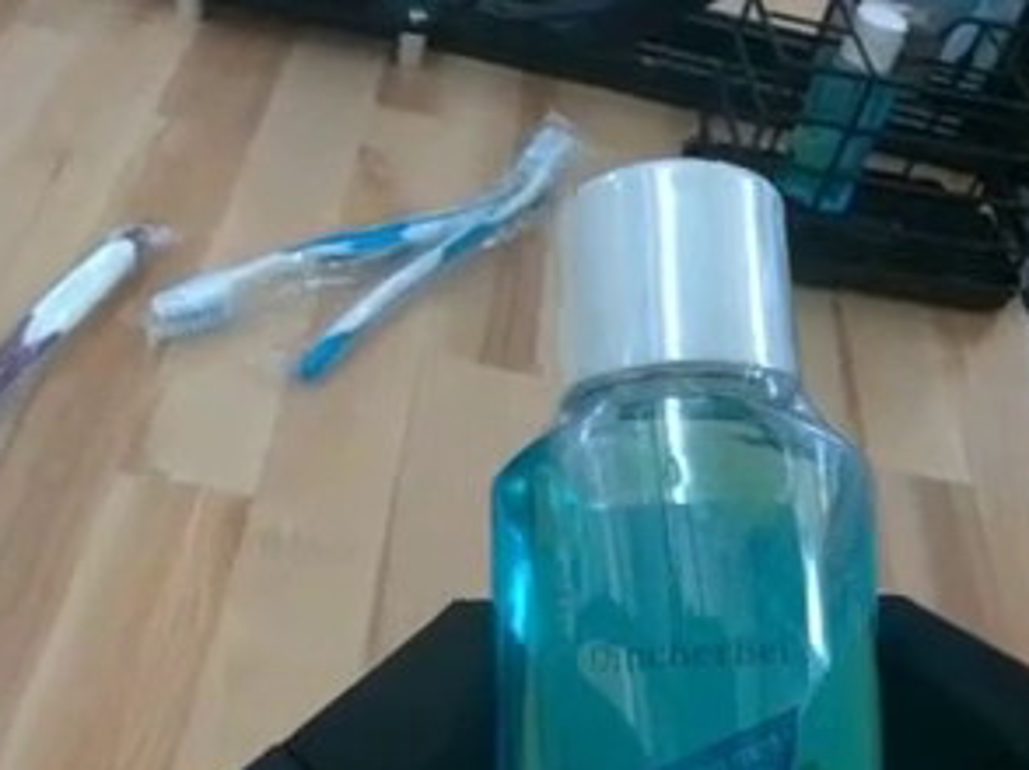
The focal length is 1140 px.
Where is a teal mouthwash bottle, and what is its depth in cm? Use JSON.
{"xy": [680, 677], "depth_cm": 9.0}
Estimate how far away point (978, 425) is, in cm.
47.5
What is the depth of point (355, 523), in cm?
36.9
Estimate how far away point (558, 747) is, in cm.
9.2
